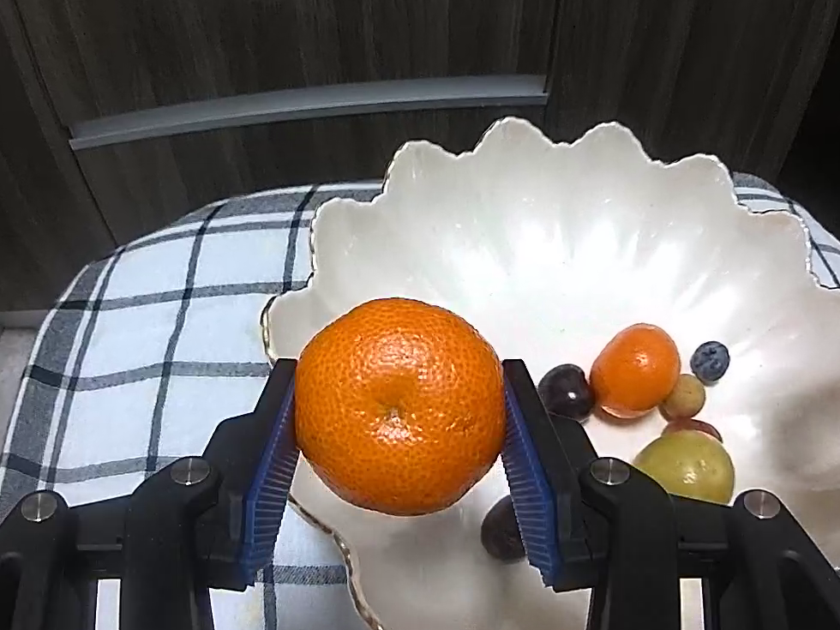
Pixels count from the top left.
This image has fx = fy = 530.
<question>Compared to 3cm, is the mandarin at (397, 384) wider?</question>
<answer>yes</answer>
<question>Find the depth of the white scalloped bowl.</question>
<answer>about 29.4cm</answer>
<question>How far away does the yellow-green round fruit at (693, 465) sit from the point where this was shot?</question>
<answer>about 16.5cm</answer>
